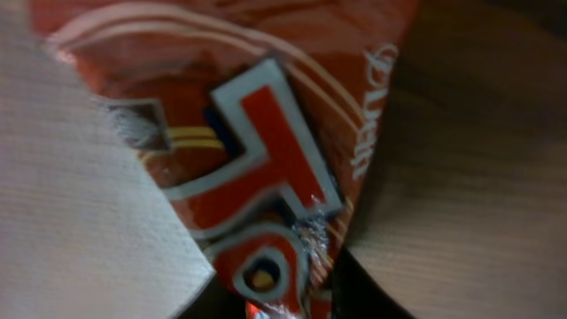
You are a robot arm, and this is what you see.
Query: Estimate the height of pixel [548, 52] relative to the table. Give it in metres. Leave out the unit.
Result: 0.000
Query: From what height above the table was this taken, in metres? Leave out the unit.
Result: 0.064
